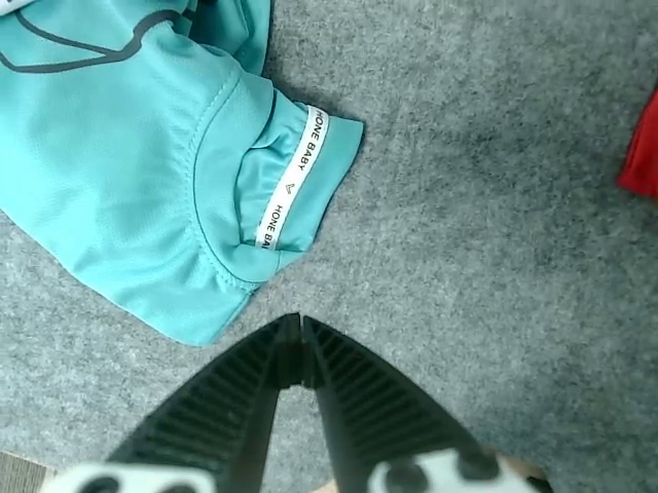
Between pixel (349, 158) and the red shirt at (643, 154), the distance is 131 millimeters.
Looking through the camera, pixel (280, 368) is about 118 millimeters away.
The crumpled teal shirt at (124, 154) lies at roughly 197 millimeters from the camera.
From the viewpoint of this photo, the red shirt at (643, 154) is 207 millimeters away.
